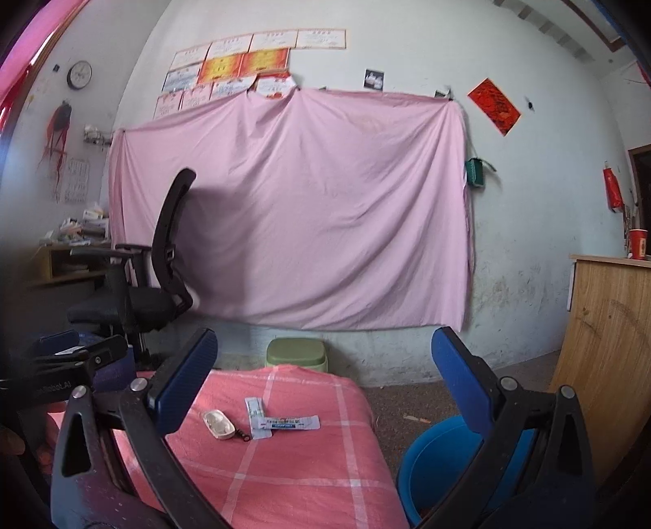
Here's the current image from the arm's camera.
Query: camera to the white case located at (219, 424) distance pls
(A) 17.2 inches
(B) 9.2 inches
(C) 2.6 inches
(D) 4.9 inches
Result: B
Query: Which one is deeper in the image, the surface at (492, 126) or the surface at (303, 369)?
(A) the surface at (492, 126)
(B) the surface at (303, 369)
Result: A
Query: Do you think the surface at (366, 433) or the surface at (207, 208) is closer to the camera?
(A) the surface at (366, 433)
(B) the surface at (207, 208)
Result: A
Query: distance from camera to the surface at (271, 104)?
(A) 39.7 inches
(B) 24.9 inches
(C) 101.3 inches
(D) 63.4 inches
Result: A
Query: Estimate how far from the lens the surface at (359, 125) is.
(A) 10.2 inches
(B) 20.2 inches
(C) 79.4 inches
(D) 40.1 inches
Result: D
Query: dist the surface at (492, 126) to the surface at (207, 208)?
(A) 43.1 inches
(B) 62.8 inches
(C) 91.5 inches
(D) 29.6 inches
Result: B
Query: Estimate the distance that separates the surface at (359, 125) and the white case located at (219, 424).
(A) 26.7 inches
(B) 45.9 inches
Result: B
